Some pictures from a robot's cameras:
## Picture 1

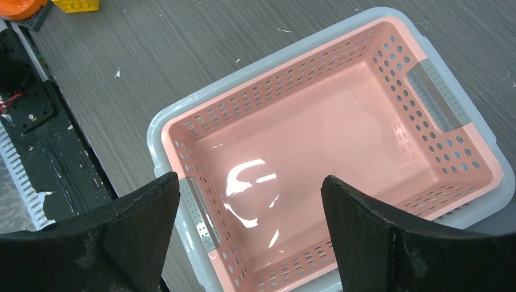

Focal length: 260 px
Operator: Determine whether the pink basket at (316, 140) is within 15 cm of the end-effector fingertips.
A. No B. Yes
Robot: A
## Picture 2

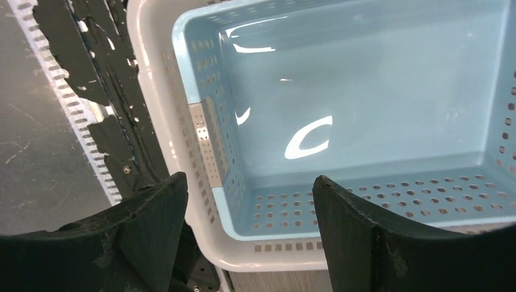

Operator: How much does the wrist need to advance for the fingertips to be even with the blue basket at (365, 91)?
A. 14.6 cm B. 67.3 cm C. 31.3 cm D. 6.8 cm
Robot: A
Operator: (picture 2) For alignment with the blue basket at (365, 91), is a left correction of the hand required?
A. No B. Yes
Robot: A
